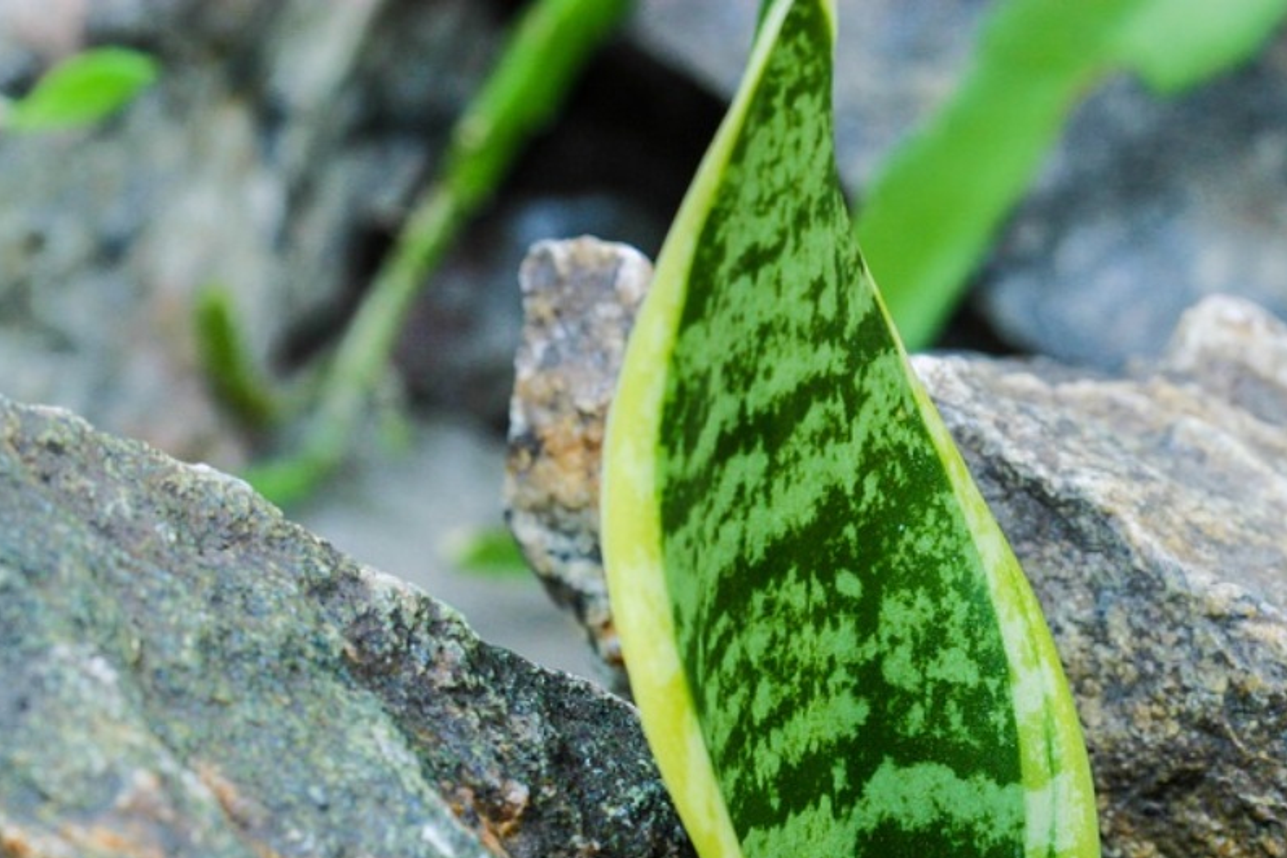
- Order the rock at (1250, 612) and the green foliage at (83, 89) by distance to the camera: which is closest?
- the rock
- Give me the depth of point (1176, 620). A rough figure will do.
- 36cm
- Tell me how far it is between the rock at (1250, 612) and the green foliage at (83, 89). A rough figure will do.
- 26cm
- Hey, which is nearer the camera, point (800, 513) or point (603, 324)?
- point (800, 513)
